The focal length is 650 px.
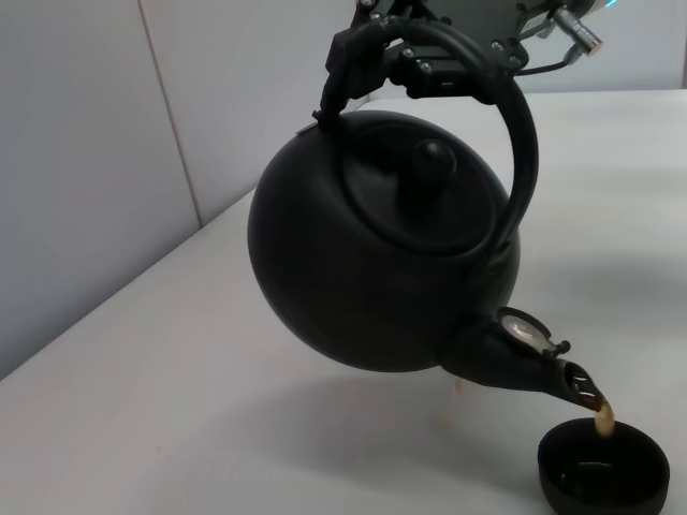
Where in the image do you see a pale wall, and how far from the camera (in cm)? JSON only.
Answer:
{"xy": [86, 161], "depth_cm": 51.0}

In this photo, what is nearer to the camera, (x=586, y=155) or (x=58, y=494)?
(x=58, y=494)

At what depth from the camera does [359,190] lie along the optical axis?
0.852 feet

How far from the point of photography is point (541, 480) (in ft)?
0.928

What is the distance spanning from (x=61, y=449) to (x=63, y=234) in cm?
18.2

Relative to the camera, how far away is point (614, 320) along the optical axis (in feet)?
1.338

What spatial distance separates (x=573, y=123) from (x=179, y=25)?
0.430 meters

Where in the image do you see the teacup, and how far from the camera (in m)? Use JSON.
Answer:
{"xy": [603, 472], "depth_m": 0.296}

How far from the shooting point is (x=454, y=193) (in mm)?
268

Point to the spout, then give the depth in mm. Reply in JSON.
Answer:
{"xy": [526, 370], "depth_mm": 251}

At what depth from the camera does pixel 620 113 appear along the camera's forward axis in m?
0.734

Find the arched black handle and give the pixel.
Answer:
(515, 141)

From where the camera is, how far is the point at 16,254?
46.9 cm

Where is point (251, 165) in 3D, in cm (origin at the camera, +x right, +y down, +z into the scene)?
(-9.1, -10.2, 70.4)

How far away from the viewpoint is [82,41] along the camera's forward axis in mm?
495

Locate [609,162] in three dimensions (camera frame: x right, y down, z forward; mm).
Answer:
(257, -92, 622)

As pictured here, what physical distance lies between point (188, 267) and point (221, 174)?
0.440ft

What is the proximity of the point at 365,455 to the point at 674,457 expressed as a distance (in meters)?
0.147

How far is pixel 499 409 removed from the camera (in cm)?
35.5

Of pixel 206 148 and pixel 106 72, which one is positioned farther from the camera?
pixel 206 148

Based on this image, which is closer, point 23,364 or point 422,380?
point 422,380
